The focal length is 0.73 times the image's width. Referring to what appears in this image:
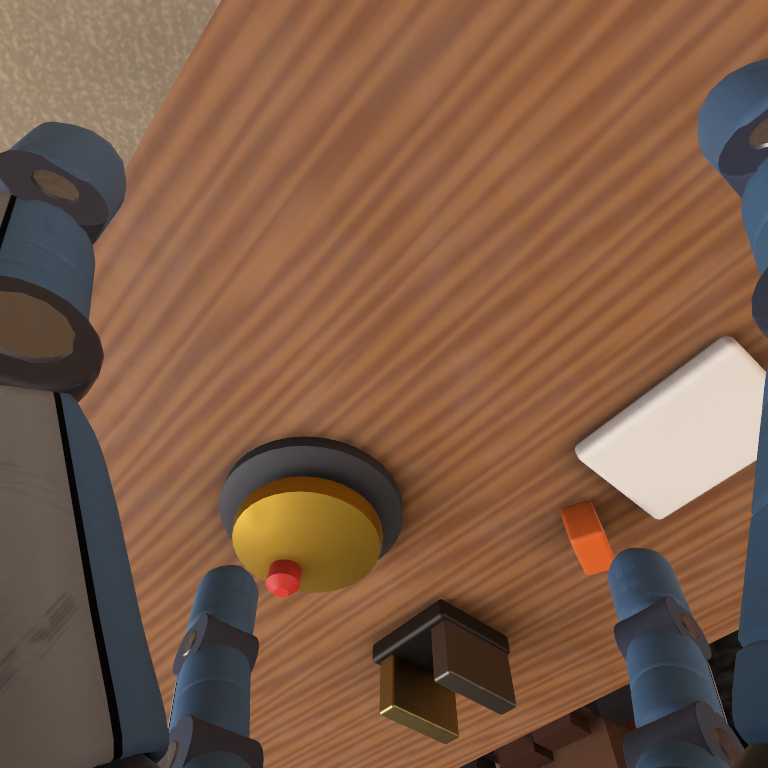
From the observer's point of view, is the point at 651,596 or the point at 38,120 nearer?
the point at 651,596

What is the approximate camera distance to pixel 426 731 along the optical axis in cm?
56.8

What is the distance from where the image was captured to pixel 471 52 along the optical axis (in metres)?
0.315

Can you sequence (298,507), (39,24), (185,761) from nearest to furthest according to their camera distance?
(185,761) → (298,507) → (39,24)

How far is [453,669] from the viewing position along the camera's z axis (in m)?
0.516

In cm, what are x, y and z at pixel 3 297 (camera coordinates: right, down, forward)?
(-4.2, -1.0, 6.4)

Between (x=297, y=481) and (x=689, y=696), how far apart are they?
1.152 ft

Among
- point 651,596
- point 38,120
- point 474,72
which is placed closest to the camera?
point 651,596

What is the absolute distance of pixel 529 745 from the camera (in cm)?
195.2

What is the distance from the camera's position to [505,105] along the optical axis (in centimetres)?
32.9

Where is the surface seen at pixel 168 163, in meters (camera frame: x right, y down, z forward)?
(-0.132, -0.135, 0.350)

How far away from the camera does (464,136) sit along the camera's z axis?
1.111 feet

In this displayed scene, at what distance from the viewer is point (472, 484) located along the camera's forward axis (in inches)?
19.30

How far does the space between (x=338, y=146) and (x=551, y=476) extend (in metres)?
0.312

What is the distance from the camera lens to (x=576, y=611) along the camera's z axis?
0.583m

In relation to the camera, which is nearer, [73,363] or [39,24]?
[73,363]

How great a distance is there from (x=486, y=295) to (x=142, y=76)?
87.5cm

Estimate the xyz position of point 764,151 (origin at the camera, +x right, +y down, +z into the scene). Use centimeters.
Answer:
(5.3, -3.2, 7.9)

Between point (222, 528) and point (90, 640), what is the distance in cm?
50.7

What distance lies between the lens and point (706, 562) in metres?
0.539

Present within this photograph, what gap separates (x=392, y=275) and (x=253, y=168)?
0.110 m

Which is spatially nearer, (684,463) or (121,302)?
(121,302)

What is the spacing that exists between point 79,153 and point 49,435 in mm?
61
